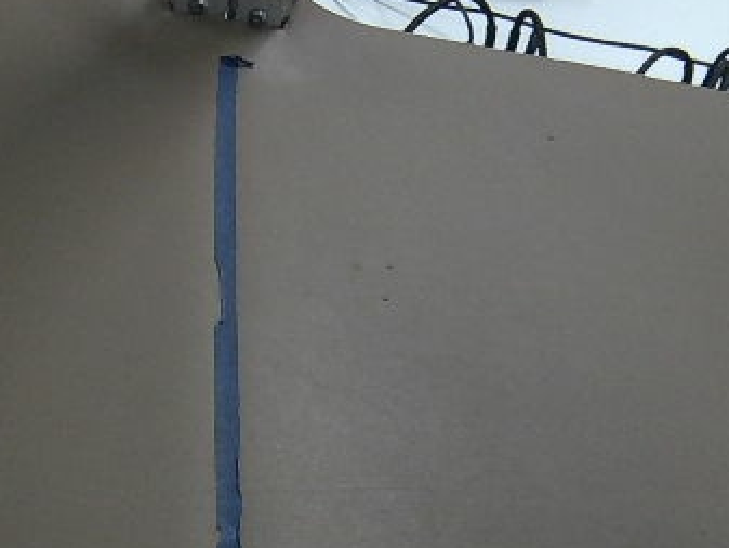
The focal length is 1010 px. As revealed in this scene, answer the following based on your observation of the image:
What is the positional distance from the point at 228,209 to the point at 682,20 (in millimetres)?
616

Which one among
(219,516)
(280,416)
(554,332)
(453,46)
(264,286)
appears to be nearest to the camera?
(219,516)

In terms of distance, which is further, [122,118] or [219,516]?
[122,118]

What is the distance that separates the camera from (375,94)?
0.565 m

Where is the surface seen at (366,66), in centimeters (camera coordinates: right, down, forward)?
(0.1, -11.6, 57.9)

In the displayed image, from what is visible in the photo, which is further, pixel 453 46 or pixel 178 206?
pixel 453 46

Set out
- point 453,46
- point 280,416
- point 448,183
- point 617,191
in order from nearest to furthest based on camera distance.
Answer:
1. point 280,416
2. point 448,183
3. point 617,191
4. point 453,46

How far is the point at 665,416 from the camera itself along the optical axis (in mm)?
462

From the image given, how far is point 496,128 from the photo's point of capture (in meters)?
0.575

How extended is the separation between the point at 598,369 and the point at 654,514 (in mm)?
76

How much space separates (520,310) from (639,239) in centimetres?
10.1

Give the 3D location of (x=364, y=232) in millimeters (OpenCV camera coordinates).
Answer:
(0, -20, 488)

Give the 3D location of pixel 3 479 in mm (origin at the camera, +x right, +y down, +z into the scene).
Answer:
(-129, 73, 352)

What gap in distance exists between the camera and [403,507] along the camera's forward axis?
1.280ft

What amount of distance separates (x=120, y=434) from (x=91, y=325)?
54mm

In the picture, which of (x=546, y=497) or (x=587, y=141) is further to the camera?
(x=587, y=141)

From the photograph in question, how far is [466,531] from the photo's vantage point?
39.0 centimetres

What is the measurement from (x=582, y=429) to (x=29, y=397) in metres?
0.234

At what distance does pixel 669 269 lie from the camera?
534 millimetres

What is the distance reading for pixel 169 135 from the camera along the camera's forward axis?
49.8 cm

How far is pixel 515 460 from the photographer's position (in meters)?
0.421

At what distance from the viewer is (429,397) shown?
43.1 cm

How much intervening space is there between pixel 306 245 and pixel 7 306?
138 mm
